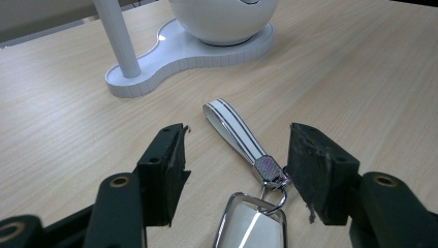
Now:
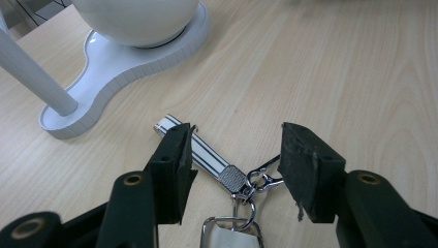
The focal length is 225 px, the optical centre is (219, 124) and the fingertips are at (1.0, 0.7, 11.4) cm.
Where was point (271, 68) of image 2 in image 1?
[324, 89]
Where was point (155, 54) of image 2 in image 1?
[219, 51]
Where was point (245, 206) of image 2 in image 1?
[276, 192]
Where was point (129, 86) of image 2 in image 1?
[188, 71]
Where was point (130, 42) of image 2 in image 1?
[200, 35]
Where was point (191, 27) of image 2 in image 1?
[256, 39]
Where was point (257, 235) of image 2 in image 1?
[281, 222]
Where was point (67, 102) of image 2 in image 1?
[134, 67]
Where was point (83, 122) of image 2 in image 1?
[141, 86]
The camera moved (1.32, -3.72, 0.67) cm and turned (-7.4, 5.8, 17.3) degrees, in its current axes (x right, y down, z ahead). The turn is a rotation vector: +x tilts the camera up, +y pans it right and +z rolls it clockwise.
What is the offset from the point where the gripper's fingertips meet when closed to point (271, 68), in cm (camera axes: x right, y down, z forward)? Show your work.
Same point in image 1: (324, 89)
Lens distortion: small
Without the rotation = (324, 89) rotated by (7.4, -5.8, -17.3) degrees = (282, 34)
Disparity in y = 34 - 68 = -34 px
Pixels from centre = 34 - 124 = -90 px
Depth = (focal length · move down - pixels from centre · move ahead) / disparity = (225 · (-3.72) - (-90) · 0.67) / (-34) = (-837 - (-60.3)) / (-34) = -776.7 / (-34) = 22.8 cm
Right of the camera = (x - centre x) · depth / focal length = (271 - 219) · 22.8 / 225 = 5.3 cm
Down from the camera = (y - centre y) · depth / focal length = (68 - 124) · 22.8 / 225 = -5.7 cm
From the fingertips = (right, down, depth) - fingertips = (5.3, -5.7, 22.8) - (1.0, 0.7, 11.4) = (4.3, -6.4, 11.4) cm
Between the fingers? no
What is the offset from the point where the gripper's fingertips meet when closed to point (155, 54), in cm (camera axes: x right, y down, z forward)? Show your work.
Same point in image 1: (219, 51)
Lens distortion: small
Without the rotation = (219, 51) rotated by (7.4, -5.8, -17.3) degrees = (168, 24)
Disparity in y = 24 - 54 = -30 px
Pixels from centre = 24 - 124 = -100 px
Depth = (focal length · move down - pixels from centre · move ahead) / disparity = (225 · (-3.72) - (-100) · 0.67) / (-30) = (-837 - (-67)) / (-30) = -770 / (-30) = 25.7 cm
Right of the camera = (x - centre x) · depth / focal length = (155 - 219) · 25.7 / 225 = -7.3 cm
Down from the camera = (y - centre y) · depth / focal length = (54 - 124) · 25.7 / 225 = -8.0 cm
From the fingertips = (right, down, depth) - fingertips = (-7.3, -8.0, 25.7) - (1.0, 0.7, 11.4) = (-8.3, -8.7, 14.3) cm
Between the fingers? no
